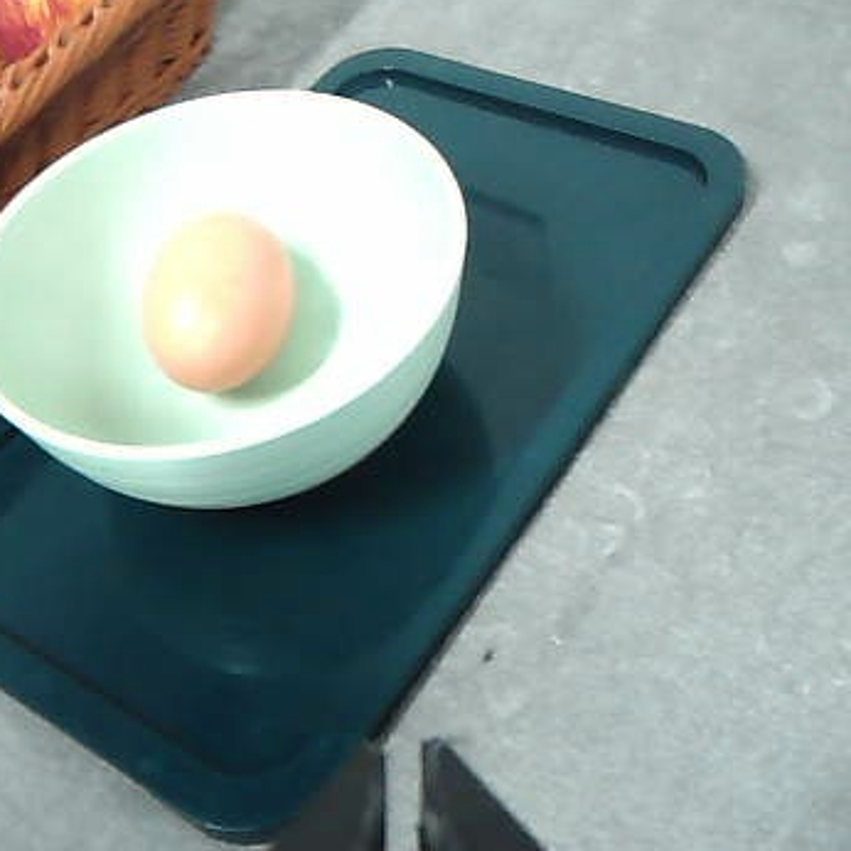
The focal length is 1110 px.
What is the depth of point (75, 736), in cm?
28.0
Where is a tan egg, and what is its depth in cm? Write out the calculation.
Position in the image: (217, 303)
Edges: (218, 212), (218, 392)
Size in the image = 392 - 212 = 180 px
True size ≈ 5.4 cm
Distance = focal length × true size / size in the image = 1110 × 5.4 / 180 = 33.3 cm
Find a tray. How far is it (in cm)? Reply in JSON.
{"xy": [576, 247], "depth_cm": 35.2}
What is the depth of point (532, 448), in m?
0.31
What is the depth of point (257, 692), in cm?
28.3
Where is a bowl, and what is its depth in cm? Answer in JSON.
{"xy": [343, 207], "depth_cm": 33.0}
